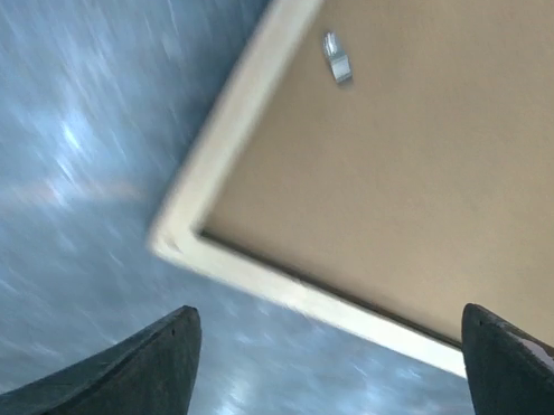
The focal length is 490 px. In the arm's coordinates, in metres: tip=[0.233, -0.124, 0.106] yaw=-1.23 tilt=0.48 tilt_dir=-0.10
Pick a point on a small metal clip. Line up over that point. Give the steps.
Small metal clip: at (338, 60)
Going straight down, the gripper lands at: (284, 208)
Error right in the picture ≈ 0.027 m
Error up in the picture ≈ 0.068 m
Picture right, in the arm's axes = (cos(yaw), sin(yaw)) = (cos(-1.23), sin(-1.23)) = (0.334, -0.942)
Picture up, in the arm's axes = (-sin(yaw), cos(yaw)) = (0.942, 0.334)
Move = error right × picture right + error up × picture up = 0.027 × (0.334, -0.942) + 0.068 × (0.942, 0.334) = (0.073, -0.003) m
New position = tip + move = (0.233, -0.124) + (0.073, -0.003) = (0.306, -0.127) m
Length of the move = √(0.073² + (-0.003)²) = 0.073 m
Lined up before the move (within 0.02 m)? 0.073 ≥ 0.02, so no
